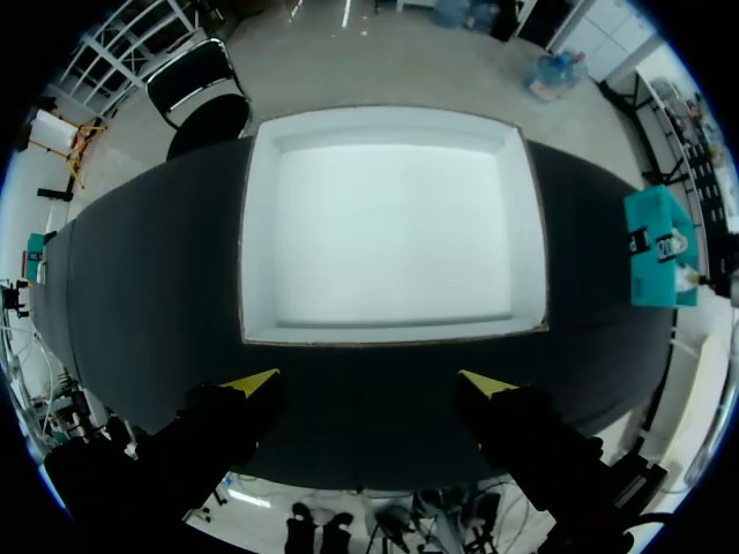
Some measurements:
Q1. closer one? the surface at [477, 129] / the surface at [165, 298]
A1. It looks like the surface at [477, 129] is nearer.

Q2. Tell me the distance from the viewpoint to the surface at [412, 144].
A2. About 0.348m from the camera.

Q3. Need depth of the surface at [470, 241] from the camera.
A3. 0.349m.

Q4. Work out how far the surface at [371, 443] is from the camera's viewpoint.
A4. Around 0.350m.

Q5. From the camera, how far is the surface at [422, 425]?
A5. About 0.350m.

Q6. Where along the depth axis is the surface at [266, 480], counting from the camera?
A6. The camera is 0.350m from the surface at [266, 480].

